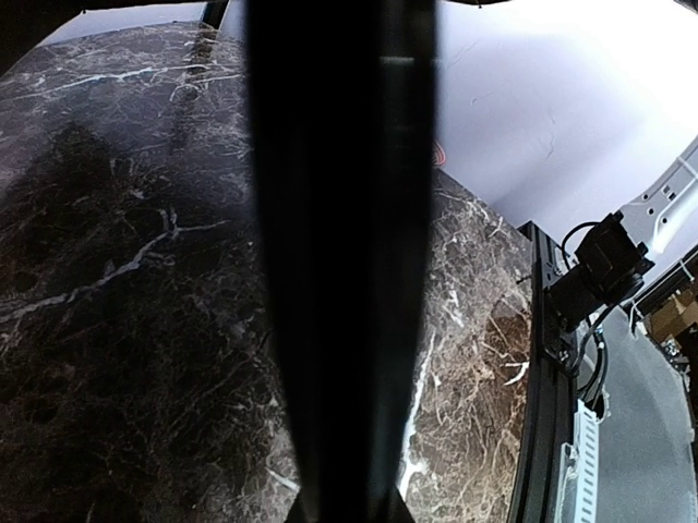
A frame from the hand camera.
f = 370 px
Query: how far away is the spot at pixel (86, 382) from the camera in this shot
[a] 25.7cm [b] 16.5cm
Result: [b]
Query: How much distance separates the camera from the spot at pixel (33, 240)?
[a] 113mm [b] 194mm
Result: [b]
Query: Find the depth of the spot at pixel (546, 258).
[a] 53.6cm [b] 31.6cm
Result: [a]
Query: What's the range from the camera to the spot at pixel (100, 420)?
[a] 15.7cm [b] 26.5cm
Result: [a]
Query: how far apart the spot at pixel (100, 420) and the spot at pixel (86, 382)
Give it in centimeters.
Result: 2.3cm
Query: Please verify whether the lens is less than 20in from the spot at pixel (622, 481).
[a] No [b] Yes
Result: [b]
